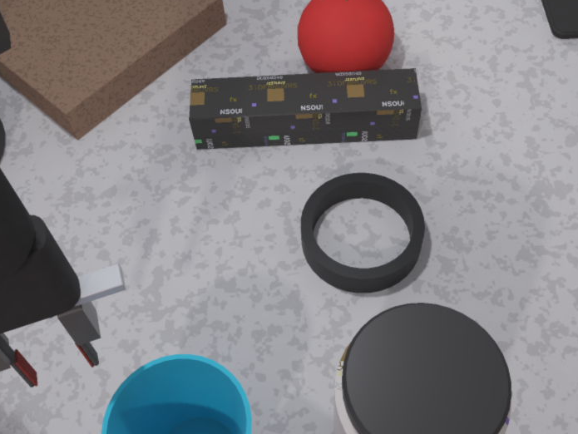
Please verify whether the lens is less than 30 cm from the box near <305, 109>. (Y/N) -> N
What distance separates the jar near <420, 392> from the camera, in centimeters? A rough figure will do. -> About 34 cm
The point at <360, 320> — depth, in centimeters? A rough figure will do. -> About 52 cm
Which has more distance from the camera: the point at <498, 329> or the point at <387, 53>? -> The point at <387, 53>
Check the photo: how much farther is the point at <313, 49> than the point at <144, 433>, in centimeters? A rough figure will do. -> About 14 cm
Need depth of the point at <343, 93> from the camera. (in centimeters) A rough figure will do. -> About 58 cm
